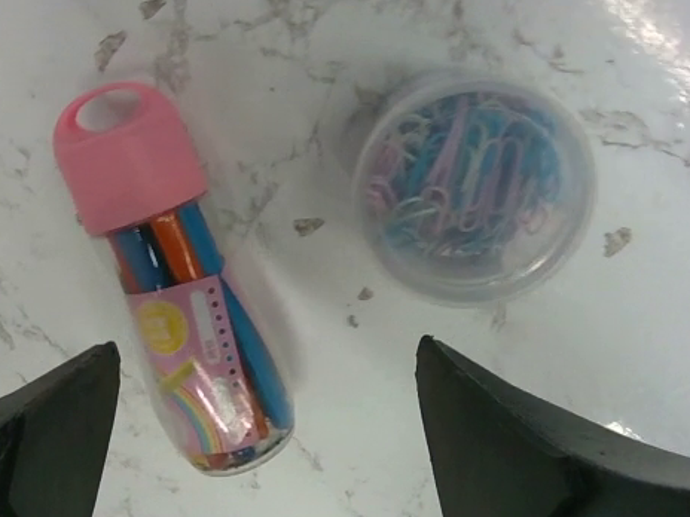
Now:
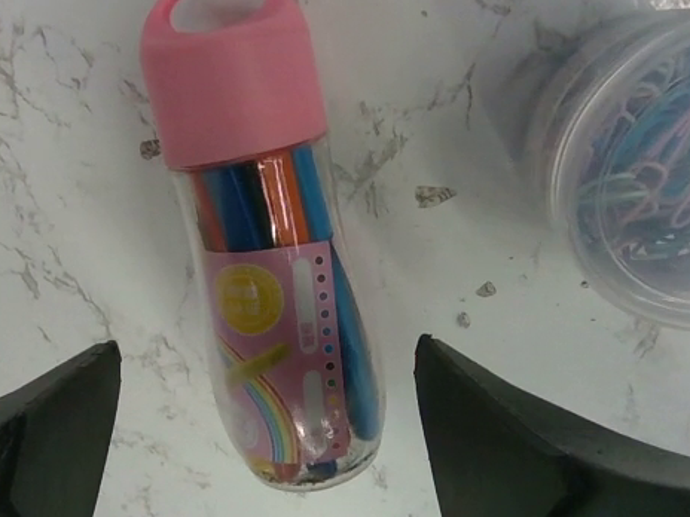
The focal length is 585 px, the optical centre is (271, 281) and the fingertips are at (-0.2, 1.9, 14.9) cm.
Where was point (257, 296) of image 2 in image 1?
[166, 324]
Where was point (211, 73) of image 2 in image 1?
[106, 163]
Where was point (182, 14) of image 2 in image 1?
[85, 116]
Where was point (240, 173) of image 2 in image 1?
[142, 231]
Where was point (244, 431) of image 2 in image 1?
[179, 433]
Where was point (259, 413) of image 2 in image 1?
[185, 416]
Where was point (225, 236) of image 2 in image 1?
[138, 281]
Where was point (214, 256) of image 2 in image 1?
[132, 297]
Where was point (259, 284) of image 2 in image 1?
[167, 315]
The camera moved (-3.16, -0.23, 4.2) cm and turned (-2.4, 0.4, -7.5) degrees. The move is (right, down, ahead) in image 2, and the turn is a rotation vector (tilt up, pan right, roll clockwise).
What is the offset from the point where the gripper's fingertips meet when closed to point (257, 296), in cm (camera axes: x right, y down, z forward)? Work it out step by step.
Match in image 1: (166, 324)
Lens distortion: small
With the camera's turn undone = (166, 324) rotated by (2.4, -0.4, 7.5) degrees = (159, 285)
Parallax in x = 159 - 257 = -98 px
Pixels from centre = 159 - 271 = -112 px
Depth = (focal length * move right - pixels from centre * move ahead) / parallax = (585 * (-3.16) - (-112) * 4.2) / (-98) = (-1848.6 - (-470.4)) / (-98) = -1378.2 / (-98) = 14.1 cm
Right of the camera = (x - centre x) * depth / focal length = (257 - 271) * 14.1 / 585 = -0.3 cm
Down from the camera = (y - centre y) * depth / focal length = (296 - 281) * 14.1 / 585 = 0.4 cm
From the fingertips = (right, down, depth) - fingertips = (-0.3, 0.4, 14.1) - (-0.2, 1.9, 14.9) = (-0.1, -1.5, -0.8) cm
Between the fingers? maybe
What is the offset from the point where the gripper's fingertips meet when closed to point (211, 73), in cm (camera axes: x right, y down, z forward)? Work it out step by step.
Match in image 1: (106, 163)
Lens distortion: small
With the camera's turn undone = (106, 163) rotated by (2.4, -0.4, 7.5) degrees = (119, 116)
Parallax in x = 119 - 211 = -92 px
Pixels from centre = 119 - 271 = -152 px
Depth = (focal length * move right - pixels from centre * move ahead) / parallax = (585 * (-3.16) - (-152) * 4.2) / (-92) = (-1848.6 - (-638.4)) / (-92) = -1210.2 / (-92) = 13.2 cm
Right of the camera = (x - centre x) * depth / focal length = (211 - 271) * 13.2 / 585 = -1.4 cm
Down from the camera = (y - centre y) * depth / focal length = (73 - 281) * 13.2 / 585 = -4.7 cm
From the fingertips = (right, down, depth) - fingertips = (-1.4, -4.7, 13.2) - (-0.2, 1.9, 14.9) = (-1.2, -6.6, -1.7) cm
Between the fingers? no
